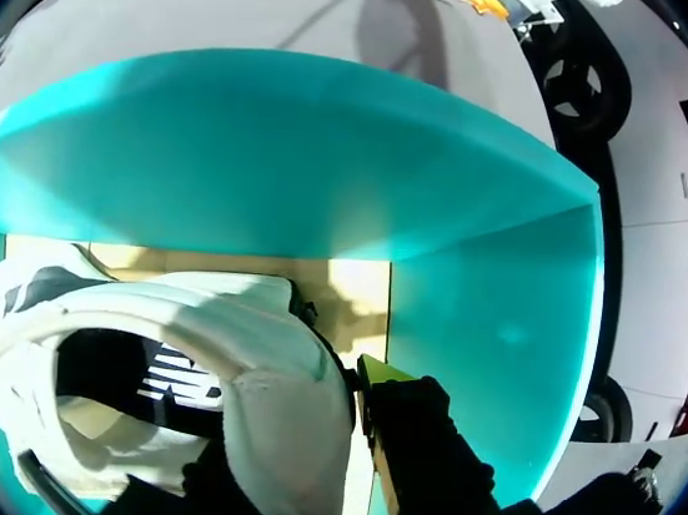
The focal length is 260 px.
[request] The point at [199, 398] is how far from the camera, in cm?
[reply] Close to 9.2 cm.
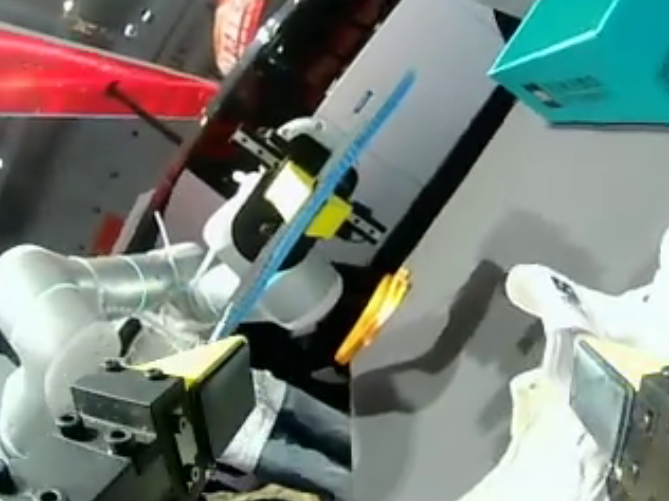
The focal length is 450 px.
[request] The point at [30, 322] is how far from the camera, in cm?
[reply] Close to 43.5 cm.
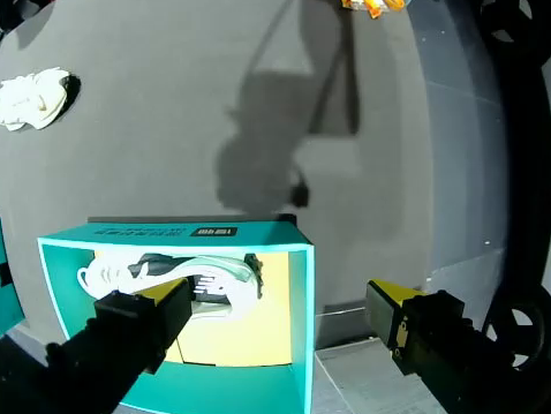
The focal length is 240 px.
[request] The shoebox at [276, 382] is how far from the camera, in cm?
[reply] Close to 35.3 cm.
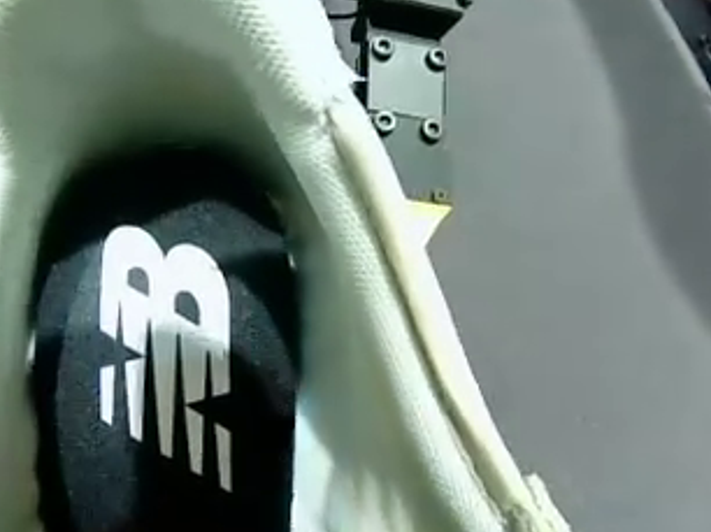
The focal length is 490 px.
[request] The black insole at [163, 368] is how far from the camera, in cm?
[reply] Close to 10.6 cm.
